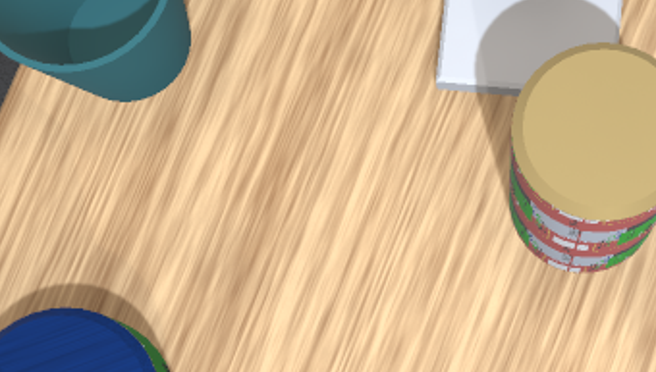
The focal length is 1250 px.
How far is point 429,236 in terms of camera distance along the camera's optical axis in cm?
56.3

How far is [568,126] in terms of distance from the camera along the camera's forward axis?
1.447ft

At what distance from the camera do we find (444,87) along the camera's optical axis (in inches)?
22.54

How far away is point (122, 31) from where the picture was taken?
0.600 m

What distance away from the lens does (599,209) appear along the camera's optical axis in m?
0.433

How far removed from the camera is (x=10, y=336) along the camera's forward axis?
54.2cm

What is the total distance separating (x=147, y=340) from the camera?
562mm

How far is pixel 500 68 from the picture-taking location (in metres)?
0.561

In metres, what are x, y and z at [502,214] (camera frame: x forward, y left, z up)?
(0.561, -0.079, -0.013)

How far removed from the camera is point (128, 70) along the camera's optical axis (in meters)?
0.538
